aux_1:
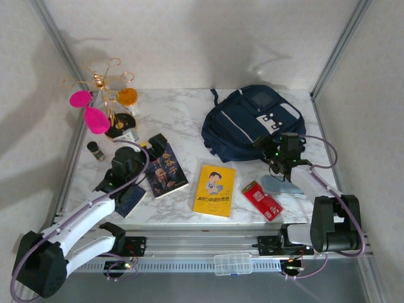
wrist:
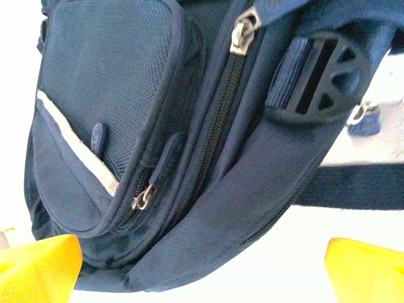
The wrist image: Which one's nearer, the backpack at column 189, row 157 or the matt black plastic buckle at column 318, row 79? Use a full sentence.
In the comparison between the backpack at column 189, row 157 and the matt black plastic buckle at column 318, row 79, the closer to the camera is the matt black plastic buckle.
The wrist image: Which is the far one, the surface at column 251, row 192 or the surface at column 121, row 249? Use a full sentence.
Comparing the surface at column 121, row 249 and the surface at column 251, row 192, the more distant object is the surface at column 121, row 249.
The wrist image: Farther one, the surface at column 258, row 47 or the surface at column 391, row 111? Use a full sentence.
Ranking the surface at column 258, row 47 and the surface at column 391, row 111 by depth, the farther comes out as the surface at column 391, row 111.
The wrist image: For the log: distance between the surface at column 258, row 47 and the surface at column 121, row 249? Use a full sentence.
The distance of the surface at column 258, row 47 from the surface at column 121, row 249 is about 5.2 inches.
